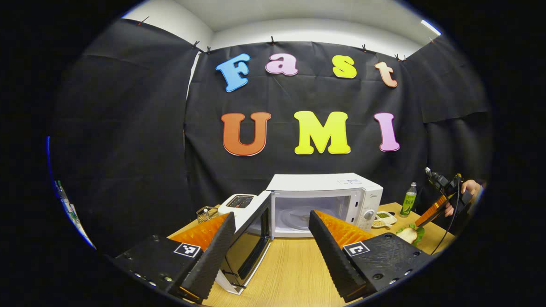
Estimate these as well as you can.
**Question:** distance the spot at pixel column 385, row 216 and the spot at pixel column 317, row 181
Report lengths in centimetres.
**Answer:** Estimated: 44.9 centimetres.

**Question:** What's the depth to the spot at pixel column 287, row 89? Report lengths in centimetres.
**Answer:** 87.5 centimetres from the camera.

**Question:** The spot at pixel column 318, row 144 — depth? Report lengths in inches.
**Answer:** Somewhere near 33.9 inches.

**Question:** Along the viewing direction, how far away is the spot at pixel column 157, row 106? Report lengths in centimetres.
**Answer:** 65.4 centimetres.

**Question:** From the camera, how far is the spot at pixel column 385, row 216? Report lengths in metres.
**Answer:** The depth is 0.515 metres.

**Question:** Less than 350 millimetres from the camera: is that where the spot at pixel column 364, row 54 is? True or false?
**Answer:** False

